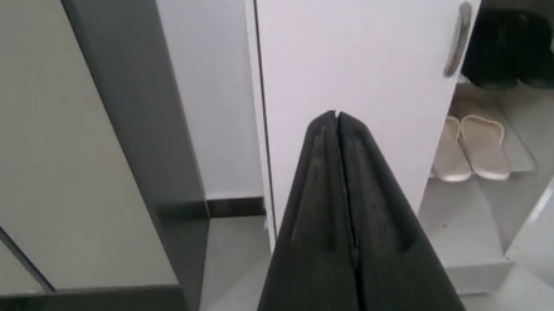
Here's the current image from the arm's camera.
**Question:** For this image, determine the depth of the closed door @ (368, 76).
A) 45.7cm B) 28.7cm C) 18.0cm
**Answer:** A)

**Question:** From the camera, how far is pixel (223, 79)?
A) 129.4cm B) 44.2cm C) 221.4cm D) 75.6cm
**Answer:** D)

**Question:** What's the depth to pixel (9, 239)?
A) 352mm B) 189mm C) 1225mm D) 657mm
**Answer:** D)

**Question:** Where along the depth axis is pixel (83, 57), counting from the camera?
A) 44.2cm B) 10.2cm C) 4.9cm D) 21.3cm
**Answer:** A)

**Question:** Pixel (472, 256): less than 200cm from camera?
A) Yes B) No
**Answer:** A)

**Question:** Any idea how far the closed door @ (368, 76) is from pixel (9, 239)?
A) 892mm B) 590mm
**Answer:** B)

